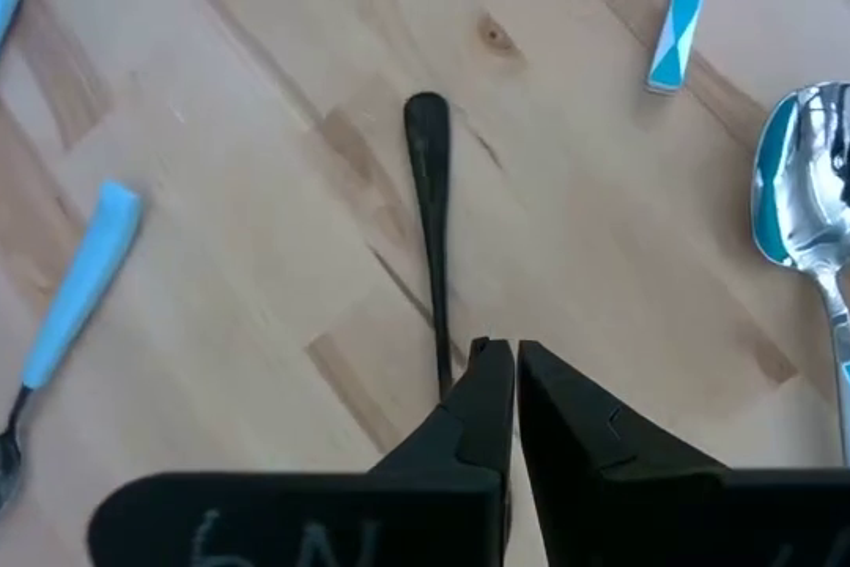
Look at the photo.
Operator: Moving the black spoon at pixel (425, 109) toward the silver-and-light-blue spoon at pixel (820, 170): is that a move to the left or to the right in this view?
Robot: Right
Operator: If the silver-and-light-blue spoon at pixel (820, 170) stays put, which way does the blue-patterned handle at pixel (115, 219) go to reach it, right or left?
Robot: Right
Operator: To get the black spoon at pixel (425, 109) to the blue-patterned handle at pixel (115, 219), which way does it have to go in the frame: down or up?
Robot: Down
